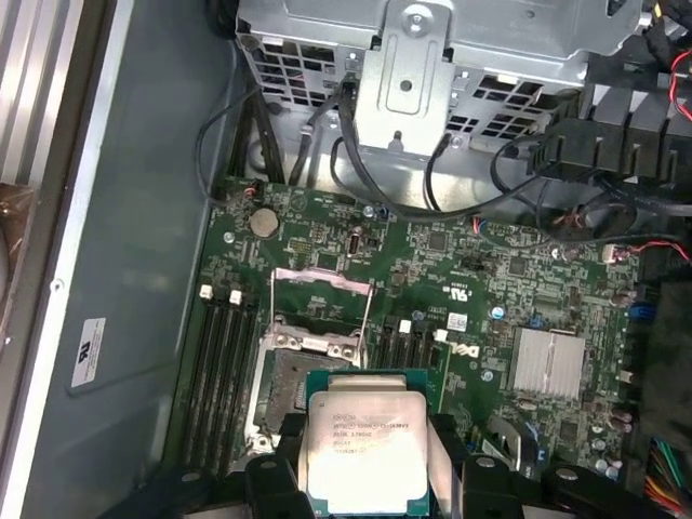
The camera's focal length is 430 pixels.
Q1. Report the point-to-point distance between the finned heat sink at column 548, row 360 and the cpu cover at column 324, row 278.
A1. 16.1 centimetres

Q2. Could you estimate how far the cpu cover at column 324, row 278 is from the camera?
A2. 30.2 centimetres

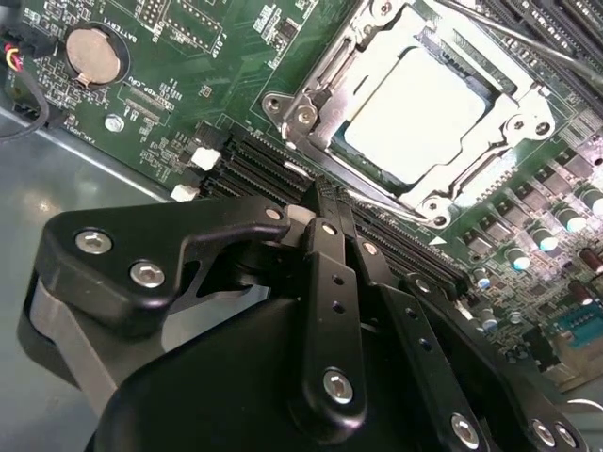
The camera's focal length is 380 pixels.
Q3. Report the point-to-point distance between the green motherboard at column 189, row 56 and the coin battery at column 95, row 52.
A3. 3.4 centimetres

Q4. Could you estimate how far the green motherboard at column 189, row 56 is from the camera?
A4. 14.3 centimetres

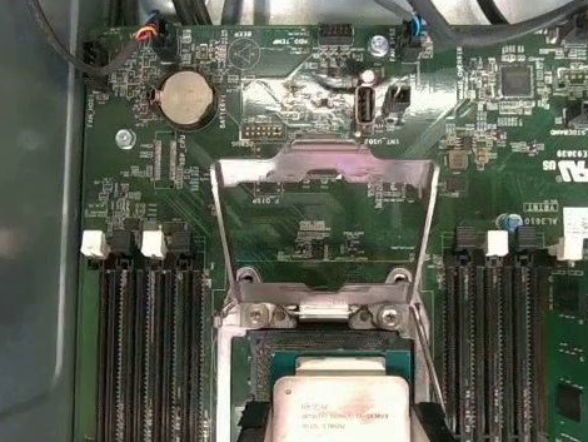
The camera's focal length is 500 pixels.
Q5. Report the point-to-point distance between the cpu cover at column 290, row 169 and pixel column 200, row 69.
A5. 5.2 centimetres

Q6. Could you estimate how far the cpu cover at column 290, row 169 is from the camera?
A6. 18.2 centimetres

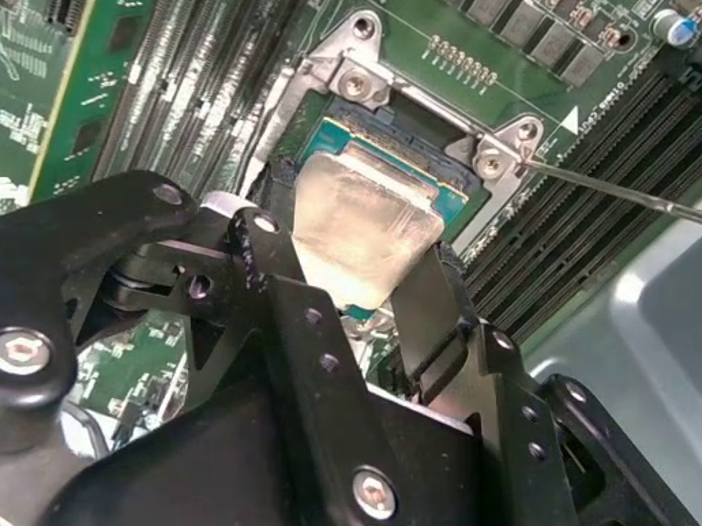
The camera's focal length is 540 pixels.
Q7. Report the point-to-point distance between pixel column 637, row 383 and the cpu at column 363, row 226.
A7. 10.0 centimetres

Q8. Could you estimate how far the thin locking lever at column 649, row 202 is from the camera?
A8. 12.0 centimetres

